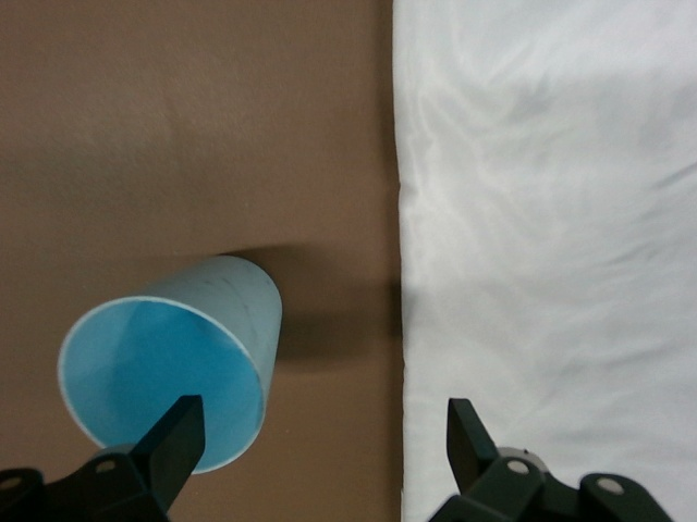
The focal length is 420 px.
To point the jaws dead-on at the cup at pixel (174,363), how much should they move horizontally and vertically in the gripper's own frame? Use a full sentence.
In the wrist camera view, aligning the jaws with the cup at pixel (174,363) takes a move of 0.075 meters to the left and 0.012 meters up.

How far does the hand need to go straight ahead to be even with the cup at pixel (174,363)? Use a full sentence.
To be level with the cup at pixel (174,363), the gripper must still advance 0.038 meters.

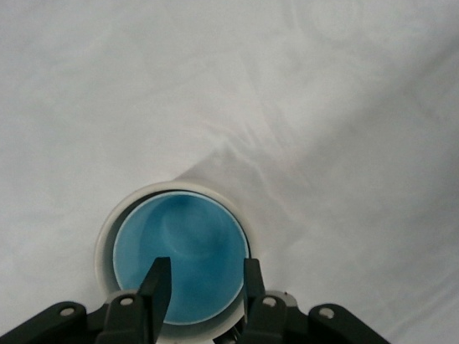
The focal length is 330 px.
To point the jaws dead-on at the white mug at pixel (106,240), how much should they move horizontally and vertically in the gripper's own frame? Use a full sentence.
In the wrist camera view, aligning the jaws with the white mug at pixel (106,240) takes a move of 0.057 meters to the left and 0.020 meters up.

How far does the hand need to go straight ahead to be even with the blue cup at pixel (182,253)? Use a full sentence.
To be level with the blue cup at pixel (182,253), the gripper must still advance 0.084 meters.

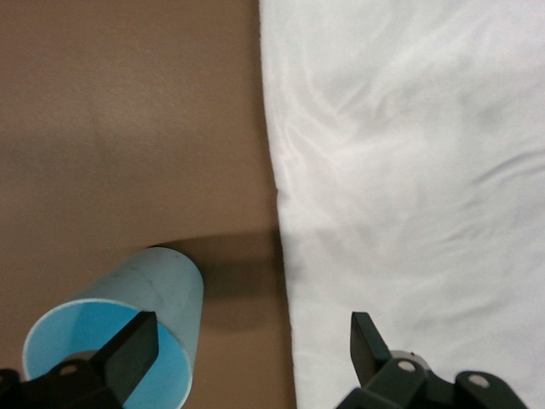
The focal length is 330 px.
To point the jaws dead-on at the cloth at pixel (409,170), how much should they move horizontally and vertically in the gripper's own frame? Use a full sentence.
In the wrist camera view, aligning the jaws with the cloth at pixel (409,170) takes a move of 0.090 meters to the right and 0.081 meters up.

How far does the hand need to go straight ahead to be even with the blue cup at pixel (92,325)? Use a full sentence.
To be level with the blue cup at pixel (92,325), the gripper must still advance 0.028 meters.

